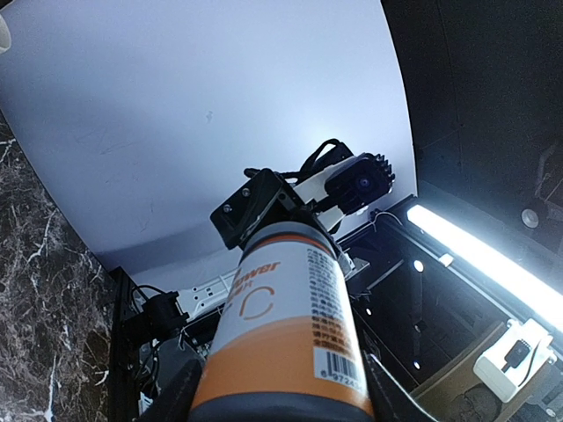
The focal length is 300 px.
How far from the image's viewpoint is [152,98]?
23.07 inches

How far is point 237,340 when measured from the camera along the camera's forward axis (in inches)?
3.03

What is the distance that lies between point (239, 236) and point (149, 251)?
61.9 centimetres

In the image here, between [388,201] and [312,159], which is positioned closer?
[312,159]

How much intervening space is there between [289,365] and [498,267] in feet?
2.252

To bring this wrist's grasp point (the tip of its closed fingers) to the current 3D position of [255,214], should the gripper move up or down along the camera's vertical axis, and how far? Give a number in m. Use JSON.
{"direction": "up", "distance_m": 0.053}

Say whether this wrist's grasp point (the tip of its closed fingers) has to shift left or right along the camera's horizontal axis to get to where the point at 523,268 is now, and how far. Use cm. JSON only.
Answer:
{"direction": "right", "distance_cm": 53.3}

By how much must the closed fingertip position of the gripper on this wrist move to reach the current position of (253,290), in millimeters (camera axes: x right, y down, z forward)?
(-9, -29, 4)

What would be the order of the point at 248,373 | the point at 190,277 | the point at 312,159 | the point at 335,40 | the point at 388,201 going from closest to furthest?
the point at 248,373, the point at 312,159, the point at 335,40, the point at 190,277, the point at 388,201

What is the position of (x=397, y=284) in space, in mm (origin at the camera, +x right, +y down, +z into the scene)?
(1966, 1147, 4456)

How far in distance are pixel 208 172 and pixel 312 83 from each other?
1.101ft

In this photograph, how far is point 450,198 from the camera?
10.059ft

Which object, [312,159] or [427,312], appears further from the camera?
[427,312]

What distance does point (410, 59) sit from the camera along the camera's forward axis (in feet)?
8.927

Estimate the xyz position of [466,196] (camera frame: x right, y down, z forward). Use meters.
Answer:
(2.159, -0.178, 2.909)

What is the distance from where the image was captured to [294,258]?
11.0 centimetres

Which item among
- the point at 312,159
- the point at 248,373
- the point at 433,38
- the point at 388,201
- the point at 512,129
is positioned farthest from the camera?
the point at 433,38

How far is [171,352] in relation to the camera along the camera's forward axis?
718mm

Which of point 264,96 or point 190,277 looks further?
point 190,277

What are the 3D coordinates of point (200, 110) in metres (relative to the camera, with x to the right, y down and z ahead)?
(-0.165, -0.228, 0.636)

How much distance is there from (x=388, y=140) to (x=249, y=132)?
0.422m

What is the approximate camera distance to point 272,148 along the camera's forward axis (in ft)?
2.406

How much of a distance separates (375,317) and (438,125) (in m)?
3.919

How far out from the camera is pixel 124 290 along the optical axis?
66.2 cm

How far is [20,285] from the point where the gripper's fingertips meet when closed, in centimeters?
43.7

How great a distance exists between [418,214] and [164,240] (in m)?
0.683

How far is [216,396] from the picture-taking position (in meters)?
0.060
